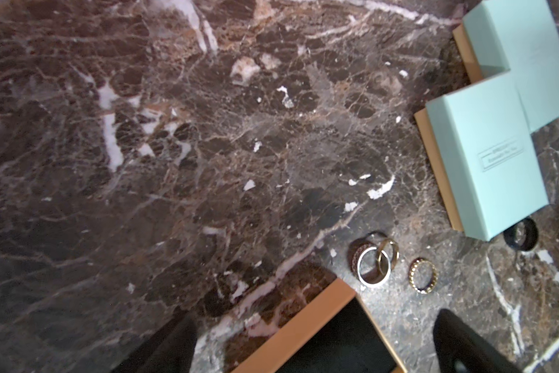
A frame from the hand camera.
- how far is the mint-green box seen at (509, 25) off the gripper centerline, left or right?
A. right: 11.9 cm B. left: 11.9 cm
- A
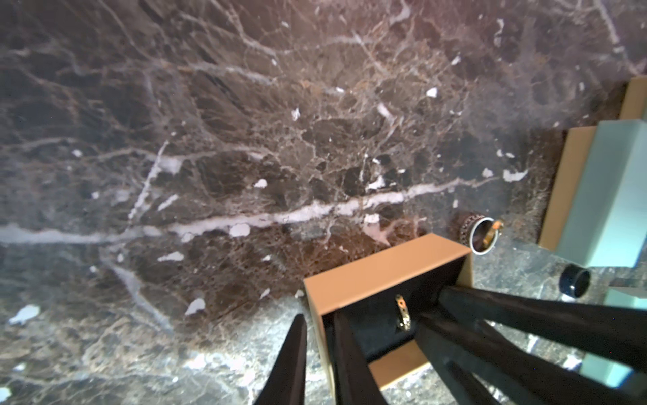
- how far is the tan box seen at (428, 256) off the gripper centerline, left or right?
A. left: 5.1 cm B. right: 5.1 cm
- B
